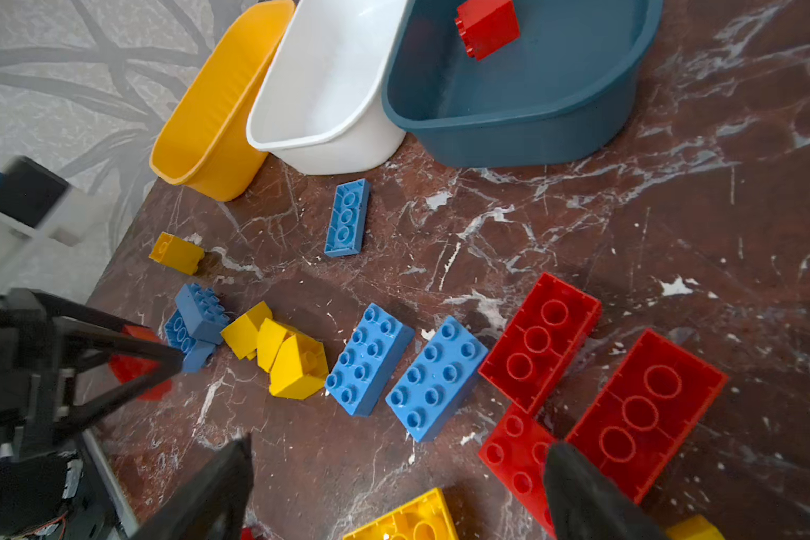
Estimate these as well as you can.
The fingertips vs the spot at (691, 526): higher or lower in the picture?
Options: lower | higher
higher
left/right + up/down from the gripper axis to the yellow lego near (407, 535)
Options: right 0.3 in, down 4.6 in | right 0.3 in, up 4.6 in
right 0.3 in, down 4.6 in
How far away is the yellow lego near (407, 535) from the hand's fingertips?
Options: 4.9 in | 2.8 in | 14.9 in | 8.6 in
4.9 in
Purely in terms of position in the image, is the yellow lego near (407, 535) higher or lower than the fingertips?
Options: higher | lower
lower
